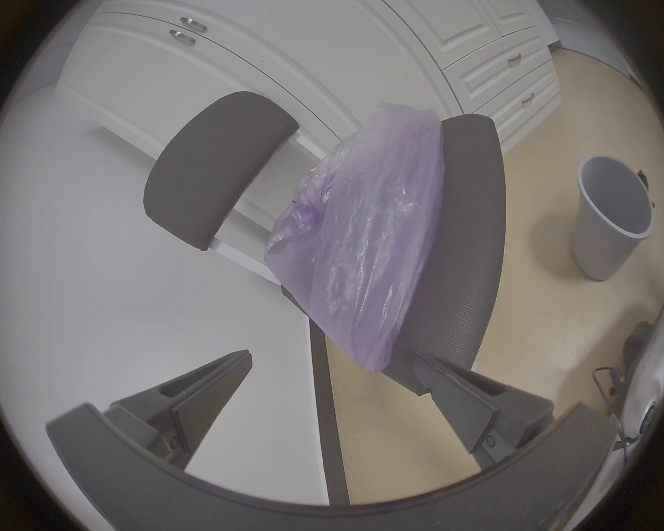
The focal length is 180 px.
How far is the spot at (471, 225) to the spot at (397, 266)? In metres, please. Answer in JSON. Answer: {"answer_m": 0.088}
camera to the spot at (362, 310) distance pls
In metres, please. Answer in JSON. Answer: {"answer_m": 0.117}
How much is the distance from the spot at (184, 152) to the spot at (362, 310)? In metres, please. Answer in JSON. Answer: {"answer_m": 0.431}
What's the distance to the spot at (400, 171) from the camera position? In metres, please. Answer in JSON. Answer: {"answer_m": 0.147}
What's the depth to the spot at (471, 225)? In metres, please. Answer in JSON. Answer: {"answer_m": 0.132}
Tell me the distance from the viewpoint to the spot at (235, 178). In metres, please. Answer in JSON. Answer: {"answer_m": 0.315}
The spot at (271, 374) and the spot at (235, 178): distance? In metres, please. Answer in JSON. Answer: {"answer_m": 0.583}
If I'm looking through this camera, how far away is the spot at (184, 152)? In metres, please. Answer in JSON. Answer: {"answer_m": 0.257}
